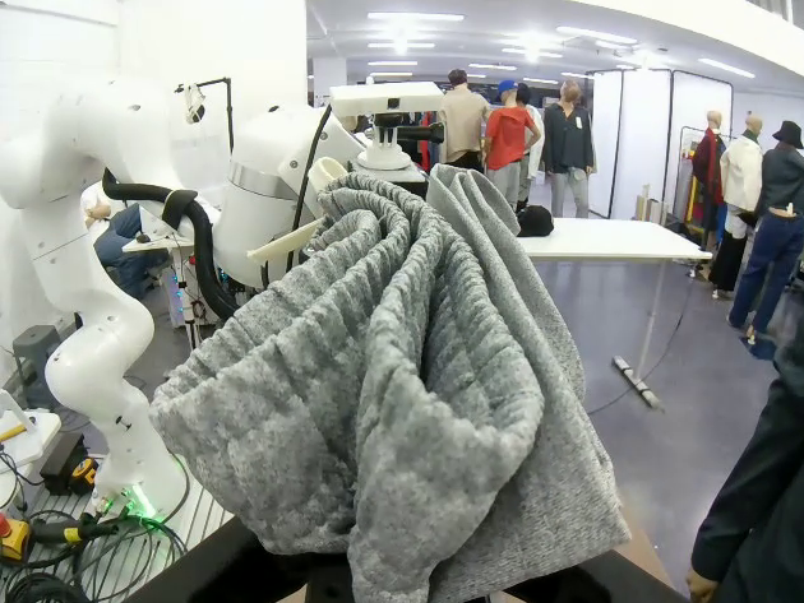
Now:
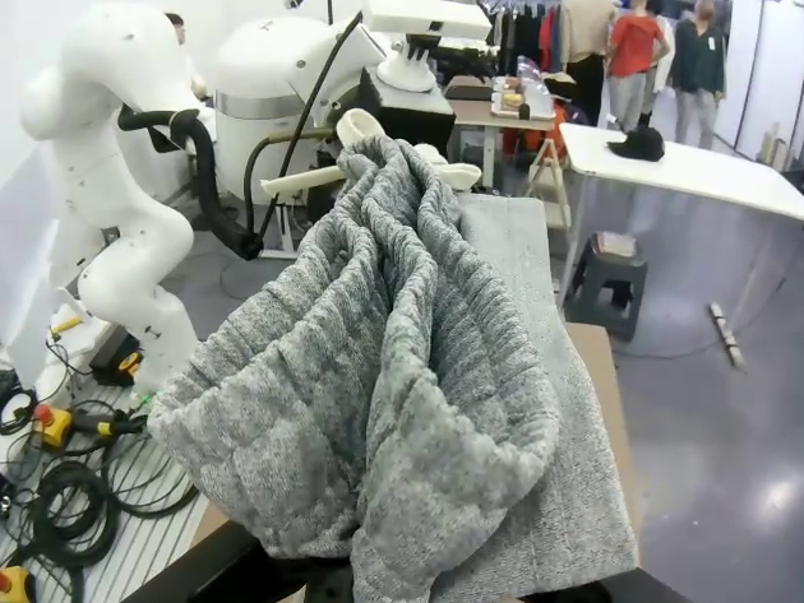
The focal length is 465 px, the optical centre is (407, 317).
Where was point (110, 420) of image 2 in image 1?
[77, 524]
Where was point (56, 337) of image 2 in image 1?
[0, 446]
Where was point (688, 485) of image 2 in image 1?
[637, 517]
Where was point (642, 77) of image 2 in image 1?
[517, 165]
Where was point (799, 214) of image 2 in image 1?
[688, 255]
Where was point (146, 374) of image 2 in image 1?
[111, 471]
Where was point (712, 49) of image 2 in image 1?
[580, 127]
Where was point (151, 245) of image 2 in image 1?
[118, 331]
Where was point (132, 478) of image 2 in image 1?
[109, 586]
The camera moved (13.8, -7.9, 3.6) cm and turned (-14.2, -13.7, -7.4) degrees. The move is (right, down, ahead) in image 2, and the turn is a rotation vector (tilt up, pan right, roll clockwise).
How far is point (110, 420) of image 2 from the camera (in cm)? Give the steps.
Match in image 1: (77, 524)
Lens distortion: too large to triangulate
Depth by eye ≈ 78.4 cm
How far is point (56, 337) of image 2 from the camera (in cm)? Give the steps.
Match in image 1: (0, 446)
Lens distortion: too large to triangulate
Depth by eye ≈ 95.0 cm
